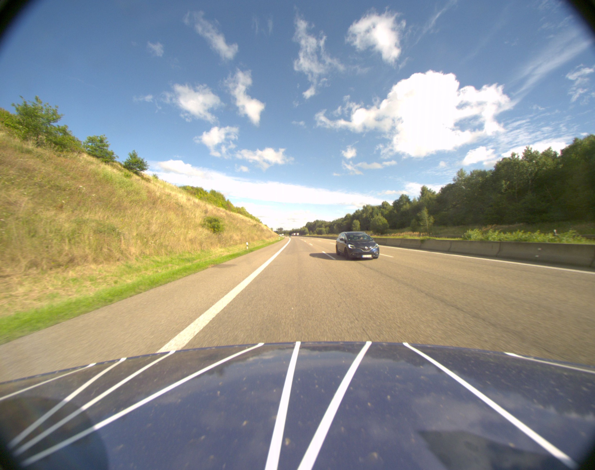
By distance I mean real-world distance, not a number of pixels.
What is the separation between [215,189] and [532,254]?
82299 mm

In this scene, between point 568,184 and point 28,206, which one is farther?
point 568,184

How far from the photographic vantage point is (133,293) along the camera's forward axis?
20.6 ft

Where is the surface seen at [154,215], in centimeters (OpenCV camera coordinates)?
(-1343, -205, 1945)

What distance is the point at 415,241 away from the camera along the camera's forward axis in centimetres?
1896

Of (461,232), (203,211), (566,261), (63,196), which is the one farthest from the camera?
(461,232)

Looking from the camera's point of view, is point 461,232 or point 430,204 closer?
point 461,232

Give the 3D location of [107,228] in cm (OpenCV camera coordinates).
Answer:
(-1060, -49, 1158)

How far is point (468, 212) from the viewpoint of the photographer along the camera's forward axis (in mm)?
56813

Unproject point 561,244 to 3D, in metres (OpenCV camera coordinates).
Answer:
(11.21, 0.32, 8.90)

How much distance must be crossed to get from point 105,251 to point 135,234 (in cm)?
428

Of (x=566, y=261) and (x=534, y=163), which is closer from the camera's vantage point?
(x=566, y=261)

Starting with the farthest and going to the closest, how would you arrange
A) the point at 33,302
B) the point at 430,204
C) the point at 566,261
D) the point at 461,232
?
1. the point at 430,204
2. the point at 461,232
3. the point at 566,261
4. the point at 33,302

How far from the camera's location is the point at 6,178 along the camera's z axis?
1044 cm

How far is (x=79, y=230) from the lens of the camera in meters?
9.03

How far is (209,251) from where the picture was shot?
63.8 feet

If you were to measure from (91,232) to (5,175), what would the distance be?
4.81 meters

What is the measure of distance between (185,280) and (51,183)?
11736mm

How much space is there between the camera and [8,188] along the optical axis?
31.9 feet

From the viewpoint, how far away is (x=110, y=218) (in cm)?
1391

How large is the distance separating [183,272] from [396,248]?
1861cm

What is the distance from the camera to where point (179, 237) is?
17.3 metres

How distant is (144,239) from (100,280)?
16.2 feet
